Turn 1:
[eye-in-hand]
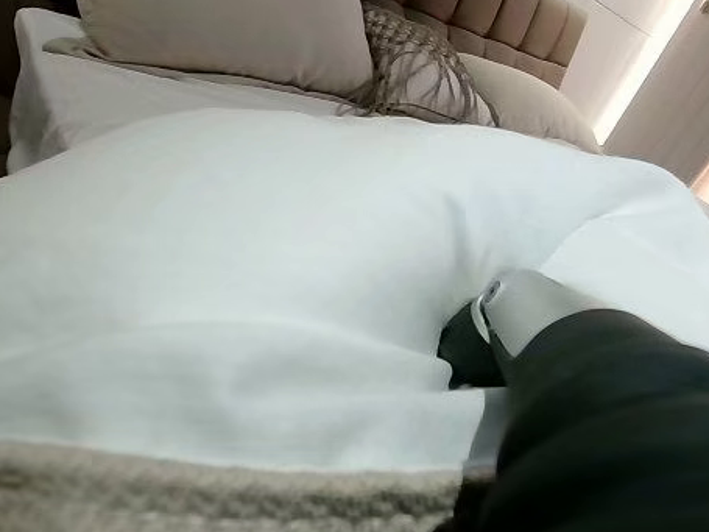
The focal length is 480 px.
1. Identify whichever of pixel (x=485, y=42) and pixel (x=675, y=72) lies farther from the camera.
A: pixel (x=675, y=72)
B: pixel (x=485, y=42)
A
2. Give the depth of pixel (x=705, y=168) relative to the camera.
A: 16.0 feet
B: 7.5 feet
B
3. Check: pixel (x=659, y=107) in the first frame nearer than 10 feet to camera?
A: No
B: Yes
B
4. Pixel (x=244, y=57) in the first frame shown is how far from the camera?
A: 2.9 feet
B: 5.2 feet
A
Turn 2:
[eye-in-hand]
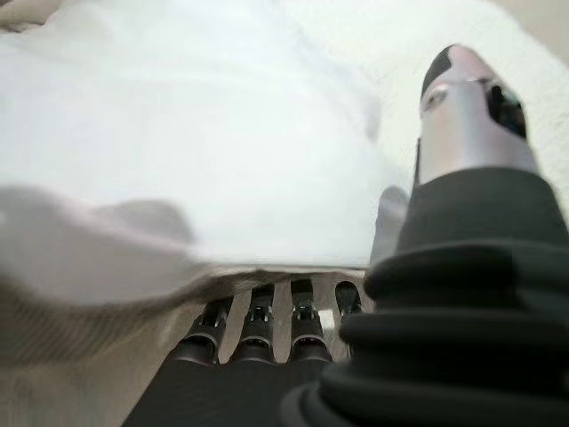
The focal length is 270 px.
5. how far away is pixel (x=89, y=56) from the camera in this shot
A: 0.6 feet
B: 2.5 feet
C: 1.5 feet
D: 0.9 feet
A
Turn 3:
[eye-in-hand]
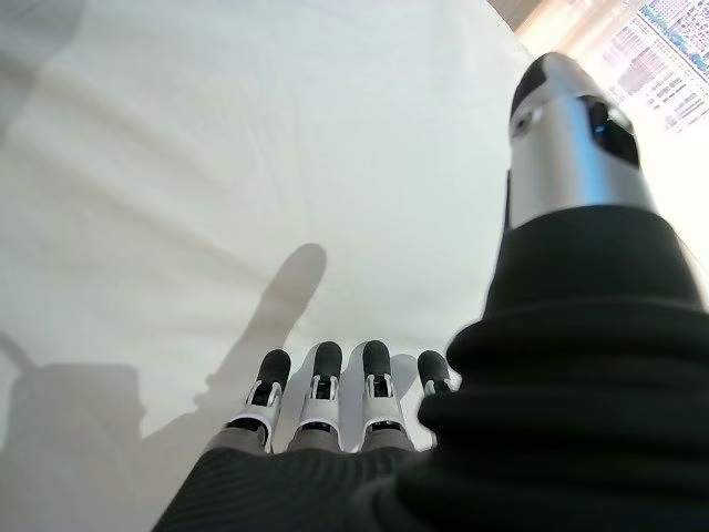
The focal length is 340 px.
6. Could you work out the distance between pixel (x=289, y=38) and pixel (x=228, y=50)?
0.1 feet
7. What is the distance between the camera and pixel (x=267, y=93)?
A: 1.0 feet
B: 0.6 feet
B
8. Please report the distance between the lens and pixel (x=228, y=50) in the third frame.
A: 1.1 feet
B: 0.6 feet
B
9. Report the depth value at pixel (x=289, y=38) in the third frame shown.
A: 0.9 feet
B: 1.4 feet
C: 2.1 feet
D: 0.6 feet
D
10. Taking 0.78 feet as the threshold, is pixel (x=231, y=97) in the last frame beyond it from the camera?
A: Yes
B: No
B
